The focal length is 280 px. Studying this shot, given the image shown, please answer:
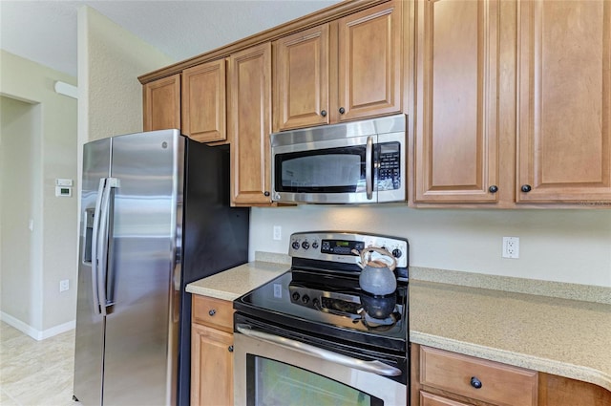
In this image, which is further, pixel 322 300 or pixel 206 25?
pixel 206 25

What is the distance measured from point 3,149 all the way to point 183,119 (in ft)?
9.30

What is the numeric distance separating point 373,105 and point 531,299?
1164 mm

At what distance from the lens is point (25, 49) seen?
239 cm

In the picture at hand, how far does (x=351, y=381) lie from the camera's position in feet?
3.32

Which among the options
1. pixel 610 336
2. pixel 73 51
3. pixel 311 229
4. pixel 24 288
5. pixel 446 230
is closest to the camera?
pixel 610 336

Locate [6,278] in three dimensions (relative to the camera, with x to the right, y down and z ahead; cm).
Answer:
(-341, 86, 315)

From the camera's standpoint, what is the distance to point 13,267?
3045 mm

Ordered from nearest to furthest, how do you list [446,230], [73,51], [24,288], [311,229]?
[446,230]
[311,229]
[73,51]
[24,288]

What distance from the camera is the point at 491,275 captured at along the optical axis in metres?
1.42

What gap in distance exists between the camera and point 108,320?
63.4 inches

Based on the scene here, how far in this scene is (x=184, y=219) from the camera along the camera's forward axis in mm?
1510

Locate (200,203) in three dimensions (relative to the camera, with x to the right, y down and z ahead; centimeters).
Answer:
(-62, 1, 162)

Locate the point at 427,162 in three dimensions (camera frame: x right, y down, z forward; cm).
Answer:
(56, -18, 126)

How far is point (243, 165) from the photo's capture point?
68.6 inches

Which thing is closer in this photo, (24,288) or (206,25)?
(206,25)

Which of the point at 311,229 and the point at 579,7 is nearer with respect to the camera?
the point at 579,7

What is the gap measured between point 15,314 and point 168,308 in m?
2.92

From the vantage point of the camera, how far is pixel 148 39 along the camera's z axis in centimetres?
225

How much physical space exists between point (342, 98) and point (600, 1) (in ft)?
3.24

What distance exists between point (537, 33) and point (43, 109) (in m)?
3.85

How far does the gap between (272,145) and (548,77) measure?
126 cm

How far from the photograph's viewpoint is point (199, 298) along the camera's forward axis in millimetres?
1513
